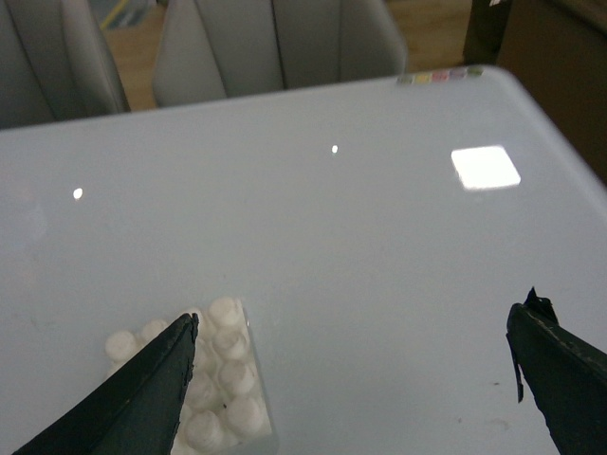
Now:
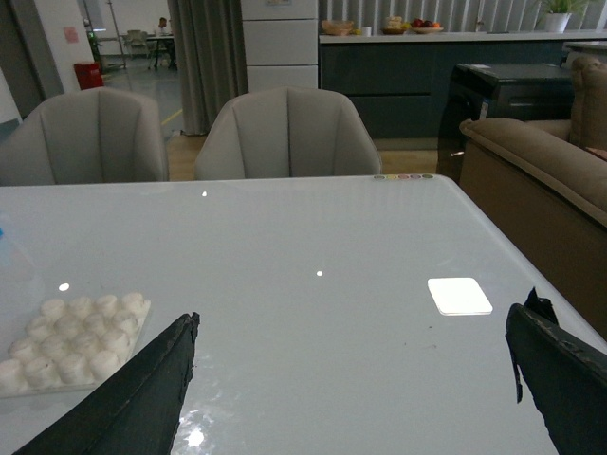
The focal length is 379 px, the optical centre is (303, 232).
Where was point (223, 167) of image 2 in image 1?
[190, 79]
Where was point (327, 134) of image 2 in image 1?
[328, 11]
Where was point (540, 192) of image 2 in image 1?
out of view
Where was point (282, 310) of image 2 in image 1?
[276, 347]
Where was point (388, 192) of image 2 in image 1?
[418, 105]
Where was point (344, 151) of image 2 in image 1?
[354, 36]
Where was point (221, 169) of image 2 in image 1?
[188, 83]
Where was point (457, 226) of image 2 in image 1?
[522, 161]
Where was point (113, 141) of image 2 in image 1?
[41, 53]
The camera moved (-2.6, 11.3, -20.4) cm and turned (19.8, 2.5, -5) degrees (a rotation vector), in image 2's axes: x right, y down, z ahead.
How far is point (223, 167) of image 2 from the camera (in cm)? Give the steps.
Match in image 1: (190, 79)
Lens distortion: small
With the camera's turn undone = (190, 79) rotated by (-19.8, -2.5, 5) degrees = (189, 207)
Shift in y = 207 - 167 = 40 px
Pixels from centre = 207 - 232 = -25 px
Depth = (focal length × move down - pixels from centre × move ahead) / shift = (379 × 11.3 - (-25) × (-20.4)) / 40 = (4282.7 - 510) / 40 = 3772.7 / 40 = 94.3 cm
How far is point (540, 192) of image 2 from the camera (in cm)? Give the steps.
Match in image 1: out of view, so can't triangulate
Depth ≈ 120.8 cm
